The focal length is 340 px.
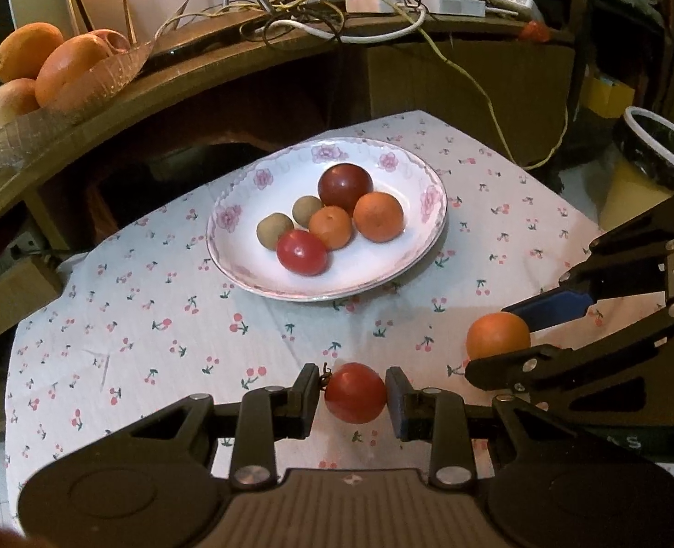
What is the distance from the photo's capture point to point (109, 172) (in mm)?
330

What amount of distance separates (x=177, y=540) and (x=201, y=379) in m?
0.185

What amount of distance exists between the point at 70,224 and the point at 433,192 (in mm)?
386

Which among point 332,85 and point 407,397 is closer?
point 407,397

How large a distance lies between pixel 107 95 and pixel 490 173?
1.244 feet

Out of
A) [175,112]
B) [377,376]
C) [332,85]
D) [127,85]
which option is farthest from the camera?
[332,85]

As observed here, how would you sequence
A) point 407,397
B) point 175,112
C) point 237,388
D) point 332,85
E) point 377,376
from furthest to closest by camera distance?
point 332,85, point 175,112, point 237,388, point 377,376, point 407,397

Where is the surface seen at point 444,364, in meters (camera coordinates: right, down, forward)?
(0.064, 0.054, 0.192)

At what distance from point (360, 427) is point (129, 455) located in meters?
0.141

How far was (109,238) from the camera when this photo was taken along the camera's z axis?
317mm

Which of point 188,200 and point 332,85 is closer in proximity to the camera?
point 188,200

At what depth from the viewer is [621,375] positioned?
2.74 inches

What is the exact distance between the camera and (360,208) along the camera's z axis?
0.235m

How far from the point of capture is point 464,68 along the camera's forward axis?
38.0cm

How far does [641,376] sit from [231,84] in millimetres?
492

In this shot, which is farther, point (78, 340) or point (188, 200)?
point (188, 200)

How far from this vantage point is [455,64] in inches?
13.79

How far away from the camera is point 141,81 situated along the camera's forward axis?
0.290 m

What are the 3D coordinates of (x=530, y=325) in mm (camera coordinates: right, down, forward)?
(102, 26, 159)

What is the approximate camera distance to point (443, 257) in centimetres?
24.3

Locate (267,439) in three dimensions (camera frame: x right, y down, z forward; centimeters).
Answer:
(-1.7, 3.9, 7.3)

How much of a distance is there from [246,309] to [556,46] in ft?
2.059

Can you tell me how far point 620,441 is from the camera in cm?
6.0
